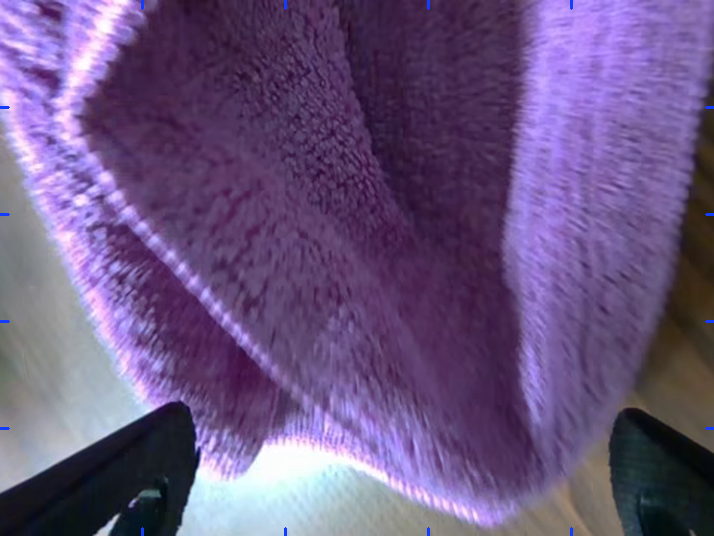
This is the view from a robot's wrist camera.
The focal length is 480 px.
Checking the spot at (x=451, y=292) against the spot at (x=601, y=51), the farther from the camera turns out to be the spot at (x=451, y=292).
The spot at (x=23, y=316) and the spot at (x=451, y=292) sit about 22.5 cm from each other.
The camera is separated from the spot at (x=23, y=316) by 24.7 cm.
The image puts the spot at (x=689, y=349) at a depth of 11.2 cm.
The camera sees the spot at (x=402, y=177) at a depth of 12.9 cm.
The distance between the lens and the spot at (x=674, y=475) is 6.9 cm.
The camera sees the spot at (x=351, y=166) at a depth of 11.5 cm.
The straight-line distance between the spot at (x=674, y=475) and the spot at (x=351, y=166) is 8.8 cm.
